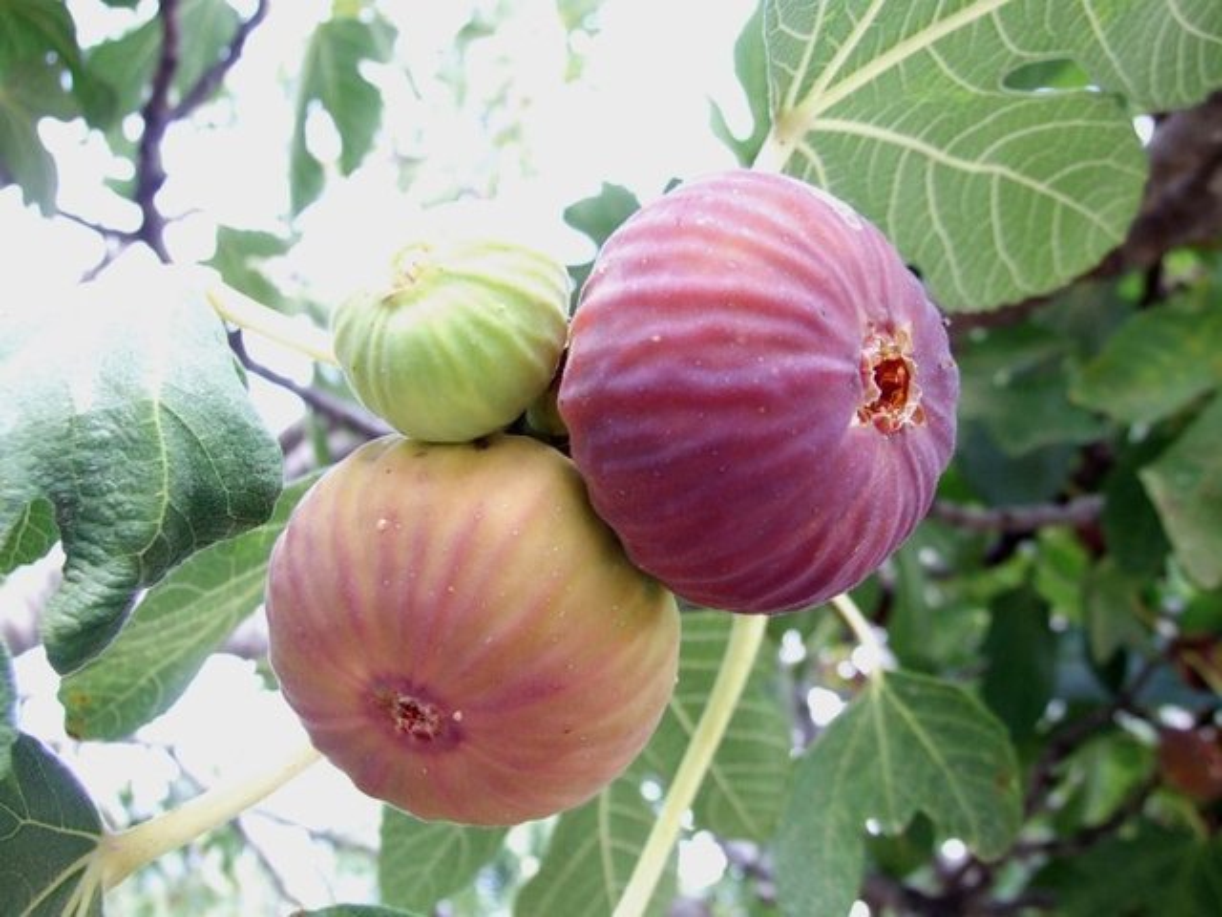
Give me the range from the camera to the pale green leaf underside located at (172, 633).
A: 102 millimeters B: 332 millimeters C: 599 millimeters D: 185 millimeters
B: 332 millimeters
depth from camera for the pink and green fig located at (757, 392)
A: 234 millimeters B: 475 millimeters C: 964 millimeters
A: 234 millimeters
The pink and green fig located at (757, 392) and the spot at (846, 417): distance in mm? No need to be exact.
11 millimeters
What is the Euclidean distance between the pale green leaf underside located at (172, 633) and the cluster of figs located at (611, 526)?
A: 110 millimeters B: 241 millimeters
A: 110 millimeters
At what distance from the camera does the cluster of figs appear?
A: 469 millimeters B: 248 millimeters
B: 248 millimeters
How far is the spot at (526, 652) from the spot at (642, 438)?
A: 7 millimeters B: 4 millimeters C: 14 millimeters D: 27 millimeters
D: 27 millimeters
